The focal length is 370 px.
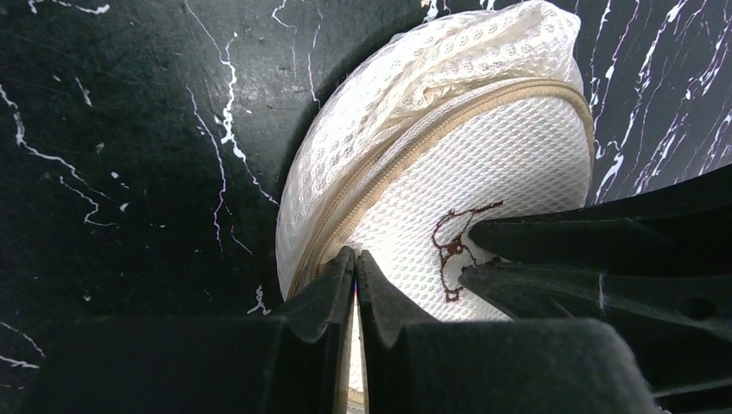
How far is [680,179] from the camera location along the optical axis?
0.373m

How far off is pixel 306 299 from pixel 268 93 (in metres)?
0.058

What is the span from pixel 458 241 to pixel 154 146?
0.129m

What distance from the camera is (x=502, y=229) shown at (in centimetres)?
17.0

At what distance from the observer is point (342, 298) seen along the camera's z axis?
10.1 centimetres

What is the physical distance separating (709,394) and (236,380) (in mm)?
186

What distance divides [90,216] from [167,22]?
2.03 inches

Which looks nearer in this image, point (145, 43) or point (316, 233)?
point (145, 43)

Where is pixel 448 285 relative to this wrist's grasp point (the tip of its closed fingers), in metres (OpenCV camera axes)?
(0.045, 0.019, 0.030)

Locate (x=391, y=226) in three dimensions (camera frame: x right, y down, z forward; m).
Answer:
(0.012, 0.006, 0.141)

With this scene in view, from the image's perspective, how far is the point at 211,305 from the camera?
127 millimetres

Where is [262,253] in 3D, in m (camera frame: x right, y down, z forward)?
(-0.033, 0.015, 0.129)

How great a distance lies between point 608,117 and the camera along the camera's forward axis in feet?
0.735

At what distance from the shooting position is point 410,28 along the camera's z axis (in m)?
0.120

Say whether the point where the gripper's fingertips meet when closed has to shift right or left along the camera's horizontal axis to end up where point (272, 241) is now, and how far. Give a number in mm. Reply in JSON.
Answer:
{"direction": "left", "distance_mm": 28}

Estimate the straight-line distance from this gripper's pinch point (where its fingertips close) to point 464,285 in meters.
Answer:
0.062

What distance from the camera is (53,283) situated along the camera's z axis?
9.6 centimetres

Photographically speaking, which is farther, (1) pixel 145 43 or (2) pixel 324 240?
(2) pixel 324 240

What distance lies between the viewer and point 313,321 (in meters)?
0.077

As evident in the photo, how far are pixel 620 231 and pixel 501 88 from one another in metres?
0.081

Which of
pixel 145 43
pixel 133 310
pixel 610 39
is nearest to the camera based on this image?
pixel 145 43

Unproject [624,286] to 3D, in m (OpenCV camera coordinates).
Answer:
(0.095, 0.027, 0.133)

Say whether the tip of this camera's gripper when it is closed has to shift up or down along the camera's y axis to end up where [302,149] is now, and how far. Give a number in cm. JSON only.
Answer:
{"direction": "up", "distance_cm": 3.6}

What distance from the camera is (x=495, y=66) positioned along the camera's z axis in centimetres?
12.3

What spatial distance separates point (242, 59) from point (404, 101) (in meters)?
0.048

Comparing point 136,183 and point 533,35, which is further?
point 533,35

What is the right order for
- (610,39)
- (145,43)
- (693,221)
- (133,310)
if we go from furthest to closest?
(610,39) → (693,221) → (133,310) → (145,43)
